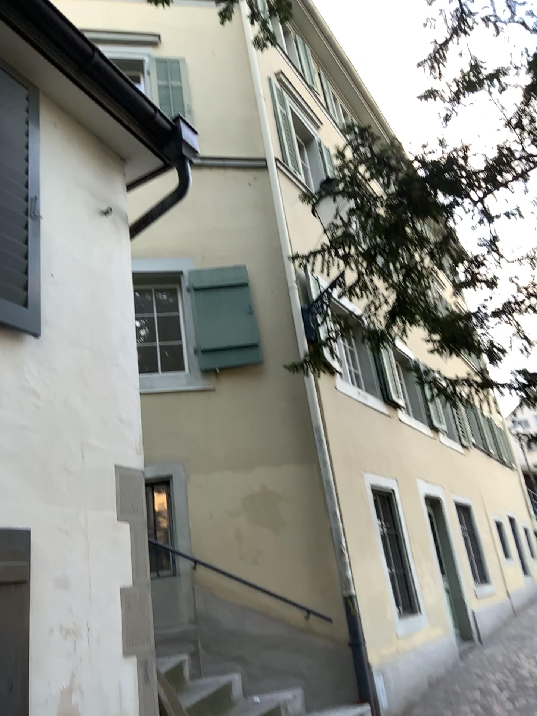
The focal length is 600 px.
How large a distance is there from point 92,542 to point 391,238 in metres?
2.14

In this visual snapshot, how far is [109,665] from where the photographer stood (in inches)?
109

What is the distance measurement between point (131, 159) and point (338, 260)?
2039 mm

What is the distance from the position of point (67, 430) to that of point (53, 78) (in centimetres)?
214

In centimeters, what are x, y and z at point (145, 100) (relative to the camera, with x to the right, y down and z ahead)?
(-84, -172, 403)

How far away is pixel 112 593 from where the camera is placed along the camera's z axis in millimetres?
2939

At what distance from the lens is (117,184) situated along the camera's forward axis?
13.6 feet

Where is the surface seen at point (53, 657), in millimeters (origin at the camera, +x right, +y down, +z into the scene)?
(-911, 1268, 2520)

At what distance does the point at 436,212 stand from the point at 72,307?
2.04 meters

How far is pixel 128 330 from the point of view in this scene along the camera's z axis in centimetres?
370

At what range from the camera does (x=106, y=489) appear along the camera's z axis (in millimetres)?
3119

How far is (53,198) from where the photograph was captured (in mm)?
3463

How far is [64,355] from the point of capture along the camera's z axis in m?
3.15

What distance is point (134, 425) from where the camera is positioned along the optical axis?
3443mm

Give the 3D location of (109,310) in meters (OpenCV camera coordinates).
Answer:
(-0.97, -0.28, 3.62)

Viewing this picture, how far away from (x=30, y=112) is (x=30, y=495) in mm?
2169

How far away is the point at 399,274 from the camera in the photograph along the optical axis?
3100 millimetres
